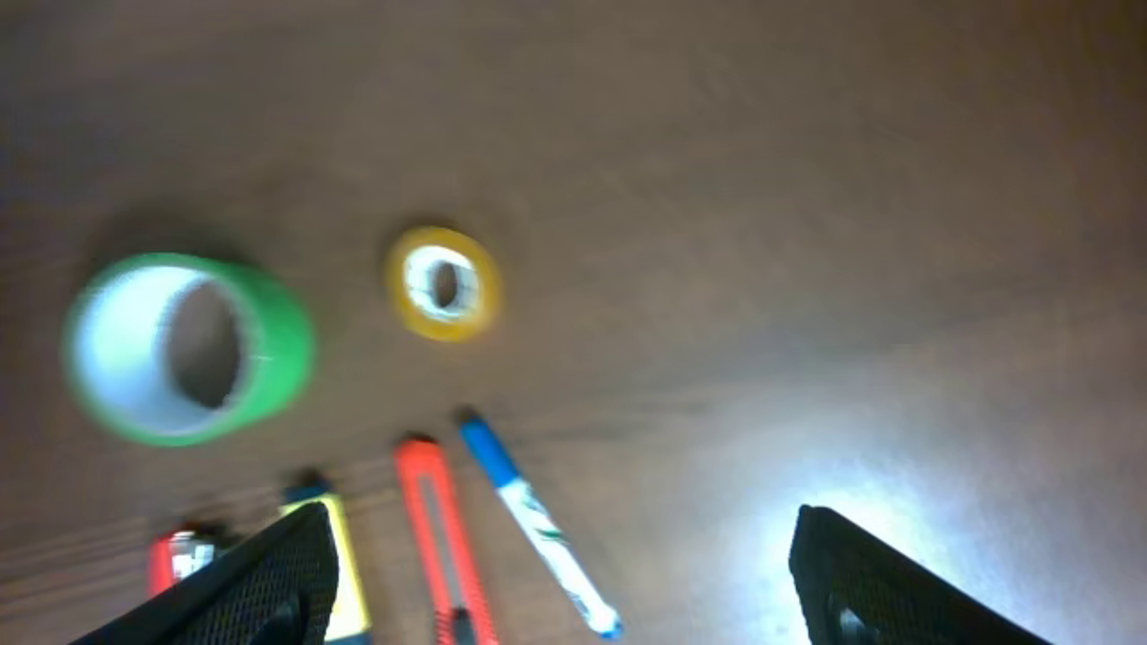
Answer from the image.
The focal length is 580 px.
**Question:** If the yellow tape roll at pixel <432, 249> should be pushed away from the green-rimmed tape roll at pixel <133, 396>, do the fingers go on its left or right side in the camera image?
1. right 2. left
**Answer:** 2. left

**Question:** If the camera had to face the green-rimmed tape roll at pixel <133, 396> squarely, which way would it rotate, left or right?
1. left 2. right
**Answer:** 1. left

